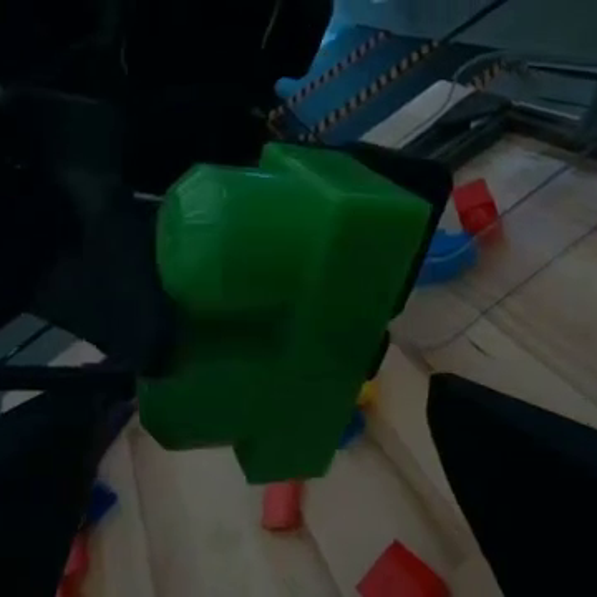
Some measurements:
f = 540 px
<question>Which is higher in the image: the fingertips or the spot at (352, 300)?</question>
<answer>the spot at (352, 300)</answer>
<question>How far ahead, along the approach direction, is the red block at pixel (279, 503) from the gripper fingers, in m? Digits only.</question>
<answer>0.231</answer>
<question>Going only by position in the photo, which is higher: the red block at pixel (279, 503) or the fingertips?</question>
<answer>the fingertips</answer>
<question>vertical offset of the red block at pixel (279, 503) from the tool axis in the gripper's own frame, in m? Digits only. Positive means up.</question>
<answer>-0.230</answer>
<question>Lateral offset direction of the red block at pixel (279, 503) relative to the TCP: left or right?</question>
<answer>right</answer>
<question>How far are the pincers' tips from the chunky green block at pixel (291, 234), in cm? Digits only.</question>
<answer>3.6</answer>
